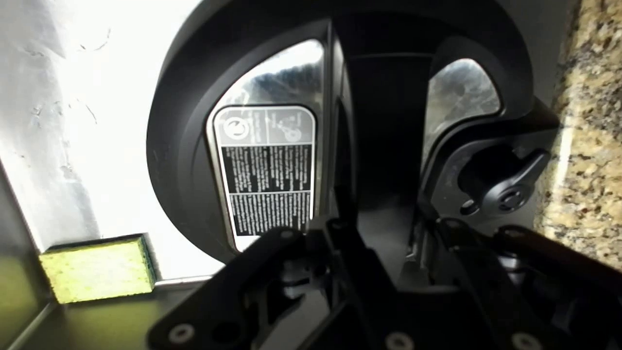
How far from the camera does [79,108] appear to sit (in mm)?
387

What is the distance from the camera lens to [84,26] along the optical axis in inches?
14.13

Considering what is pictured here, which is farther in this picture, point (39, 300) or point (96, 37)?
point (39, 300)

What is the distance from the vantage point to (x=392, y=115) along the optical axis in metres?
0.13

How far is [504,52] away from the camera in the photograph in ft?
0.50

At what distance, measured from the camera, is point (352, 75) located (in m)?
0.12

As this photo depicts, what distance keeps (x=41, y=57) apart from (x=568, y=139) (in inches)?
19.24

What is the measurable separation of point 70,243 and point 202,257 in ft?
0.52

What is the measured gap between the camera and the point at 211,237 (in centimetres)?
19.9

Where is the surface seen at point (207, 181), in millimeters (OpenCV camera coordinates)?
(-53, 3, 178)

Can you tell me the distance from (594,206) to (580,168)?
38mm

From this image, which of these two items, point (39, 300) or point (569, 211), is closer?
point (569, 211)

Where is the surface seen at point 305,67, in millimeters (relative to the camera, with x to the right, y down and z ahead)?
(-3, -45, 149)

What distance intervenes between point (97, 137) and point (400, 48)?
0.39m

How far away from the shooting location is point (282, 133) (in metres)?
0.17

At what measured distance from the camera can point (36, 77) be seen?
0.37 meters

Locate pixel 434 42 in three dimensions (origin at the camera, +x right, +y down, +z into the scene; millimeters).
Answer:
(44, -49, 131)

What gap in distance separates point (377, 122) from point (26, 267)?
487 mm

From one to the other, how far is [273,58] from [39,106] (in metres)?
0.37

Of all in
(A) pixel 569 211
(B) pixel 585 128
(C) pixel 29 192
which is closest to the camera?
(B) pixel 585 128

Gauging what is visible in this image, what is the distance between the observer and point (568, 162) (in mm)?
270

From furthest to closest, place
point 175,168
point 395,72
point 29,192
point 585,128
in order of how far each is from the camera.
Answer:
point 29,192 → point 585,128 → point 175,168 → point 395,72

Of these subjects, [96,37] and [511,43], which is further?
[96,37]
